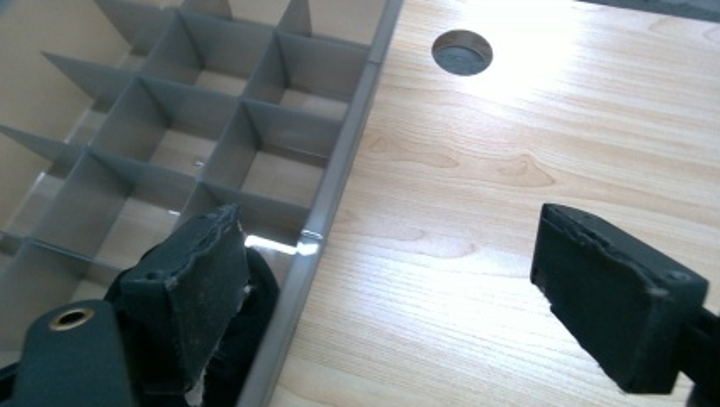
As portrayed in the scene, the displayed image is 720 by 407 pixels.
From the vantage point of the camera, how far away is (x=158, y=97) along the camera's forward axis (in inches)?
10.13

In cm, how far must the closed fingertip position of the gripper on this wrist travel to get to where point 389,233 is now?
13.2

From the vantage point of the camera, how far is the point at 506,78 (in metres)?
0.29

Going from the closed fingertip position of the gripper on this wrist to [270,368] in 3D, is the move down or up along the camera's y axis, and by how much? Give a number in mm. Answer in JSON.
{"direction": "down", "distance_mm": 58}

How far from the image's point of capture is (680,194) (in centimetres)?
24.6

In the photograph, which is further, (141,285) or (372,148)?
(372,148)

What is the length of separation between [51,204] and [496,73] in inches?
12.30

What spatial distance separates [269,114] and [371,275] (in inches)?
4.82

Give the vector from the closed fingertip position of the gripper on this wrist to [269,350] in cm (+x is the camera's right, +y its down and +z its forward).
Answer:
(-4.4, 5.2, 3.3)

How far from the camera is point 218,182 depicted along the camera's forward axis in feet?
0.74

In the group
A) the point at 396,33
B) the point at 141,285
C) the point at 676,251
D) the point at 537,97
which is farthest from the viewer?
the point at 396,33

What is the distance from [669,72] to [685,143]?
6.6 centimetres

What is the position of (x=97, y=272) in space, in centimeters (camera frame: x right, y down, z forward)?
(-16.8, 4.5, 23.6)

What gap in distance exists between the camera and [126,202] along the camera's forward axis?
0.26 metres

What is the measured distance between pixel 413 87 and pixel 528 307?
179 millimetres

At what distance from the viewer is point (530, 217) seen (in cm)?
24.4

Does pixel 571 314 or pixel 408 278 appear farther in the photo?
pixel 408 278

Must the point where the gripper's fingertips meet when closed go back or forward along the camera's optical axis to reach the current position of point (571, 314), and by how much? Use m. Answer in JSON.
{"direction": "back", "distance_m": 0.031}

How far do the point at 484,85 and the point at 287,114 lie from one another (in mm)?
157

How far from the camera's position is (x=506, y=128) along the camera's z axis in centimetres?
27.2

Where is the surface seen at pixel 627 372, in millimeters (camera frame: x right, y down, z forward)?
(49, 31, 66)

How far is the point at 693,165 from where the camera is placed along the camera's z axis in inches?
10.01

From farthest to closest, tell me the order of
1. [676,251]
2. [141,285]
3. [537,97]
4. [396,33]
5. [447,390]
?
[396,33] > [537,97] > [676,251] > [447,390] > [141,285]

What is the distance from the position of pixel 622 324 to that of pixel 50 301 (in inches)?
11.00

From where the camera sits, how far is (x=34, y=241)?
0.20 metres

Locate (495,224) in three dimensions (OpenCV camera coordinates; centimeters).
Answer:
(8.9, 1.4, 24.3)

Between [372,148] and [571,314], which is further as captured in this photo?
[372,148]
